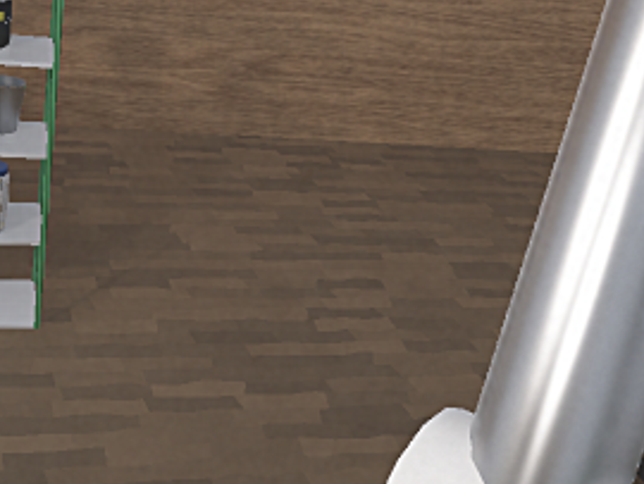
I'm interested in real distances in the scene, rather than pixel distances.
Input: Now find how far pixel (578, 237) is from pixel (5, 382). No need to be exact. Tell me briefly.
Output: About 187cm, straight-line.
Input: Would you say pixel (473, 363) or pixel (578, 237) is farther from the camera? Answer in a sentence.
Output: I think pixel (473, 363).
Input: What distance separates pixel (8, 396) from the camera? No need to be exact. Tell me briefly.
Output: Close to 207cm.
